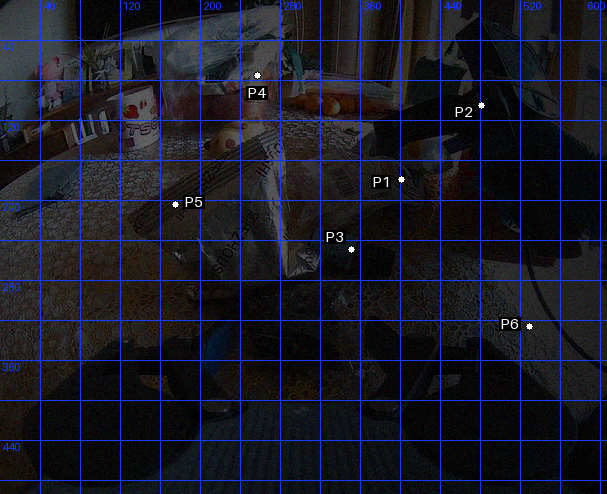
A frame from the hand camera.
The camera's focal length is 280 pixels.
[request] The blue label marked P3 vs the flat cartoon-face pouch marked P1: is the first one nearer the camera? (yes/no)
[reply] Yes
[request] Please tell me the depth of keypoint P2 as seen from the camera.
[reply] 147 mm
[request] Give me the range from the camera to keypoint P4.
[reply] 384 mm
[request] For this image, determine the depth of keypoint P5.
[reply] 143 mm
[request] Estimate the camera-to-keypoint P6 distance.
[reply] 164 mm
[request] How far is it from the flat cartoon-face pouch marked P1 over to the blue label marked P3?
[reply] 86 mm
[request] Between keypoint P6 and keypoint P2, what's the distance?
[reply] 170 mm
